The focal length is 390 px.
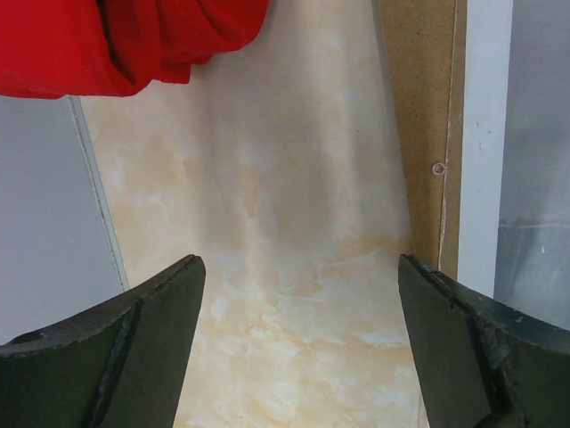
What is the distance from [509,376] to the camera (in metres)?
0.070

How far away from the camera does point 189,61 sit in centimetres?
14.3

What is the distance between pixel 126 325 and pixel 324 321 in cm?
10.3

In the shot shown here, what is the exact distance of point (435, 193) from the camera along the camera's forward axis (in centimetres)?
13.5

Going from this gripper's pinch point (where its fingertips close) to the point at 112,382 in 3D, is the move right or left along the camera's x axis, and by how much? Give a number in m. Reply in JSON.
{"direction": "left", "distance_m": 0.042}

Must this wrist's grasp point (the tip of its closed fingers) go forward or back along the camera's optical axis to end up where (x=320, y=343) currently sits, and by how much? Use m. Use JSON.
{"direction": "forward", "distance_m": 0.027}

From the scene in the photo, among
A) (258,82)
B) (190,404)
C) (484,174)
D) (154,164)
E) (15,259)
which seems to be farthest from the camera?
(190,404)

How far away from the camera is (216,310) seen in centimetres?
19.4

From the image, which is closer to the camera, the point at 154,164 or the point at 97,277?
the point at 154,164

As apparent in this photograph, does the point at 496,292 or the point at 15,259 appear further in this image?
the point at 15,259

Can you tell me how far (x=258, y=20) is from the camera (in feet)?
0.415

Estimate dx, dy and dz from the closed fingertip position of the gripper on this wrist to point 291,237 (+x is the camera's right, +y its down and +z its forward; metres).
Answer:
(-0.003, -0.009, 0.016)

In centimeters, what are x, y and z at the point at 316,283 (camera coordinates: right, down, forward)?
(1.4, 3.0, 16.8)

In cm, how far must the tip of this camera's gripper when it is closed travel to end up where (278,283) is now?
3.0

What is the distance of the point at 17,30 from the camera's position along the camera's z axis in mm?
109

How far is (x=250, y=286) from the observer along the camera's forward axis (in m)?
0.182

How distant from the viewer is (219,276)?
187 mm

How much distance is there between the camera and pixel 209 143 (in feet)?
0.548

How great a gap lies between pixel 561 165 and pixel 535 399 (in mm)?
85

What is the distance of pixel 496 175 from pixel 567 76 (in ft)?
0.114

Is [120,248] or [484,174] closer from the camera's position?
[484,174]

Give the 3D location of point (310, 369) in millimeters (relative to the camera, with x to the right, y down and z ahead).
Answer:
(12, 74, 183)

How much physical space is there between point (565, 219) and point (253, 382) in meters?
0.158

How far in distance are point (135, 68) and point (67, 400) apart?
3.18 inches

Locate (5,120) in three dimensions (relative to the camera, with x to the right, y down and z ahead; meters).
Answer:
(-0.139, -0.046, 0.195)

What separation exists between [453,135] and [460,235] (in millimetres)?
36

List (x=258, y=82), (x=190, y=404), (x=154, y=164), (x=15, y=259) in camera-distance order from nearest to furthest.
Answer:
(x=258, y=82) < (x=154, y=164) < (x=15, y=259) < (x=190, y=404)
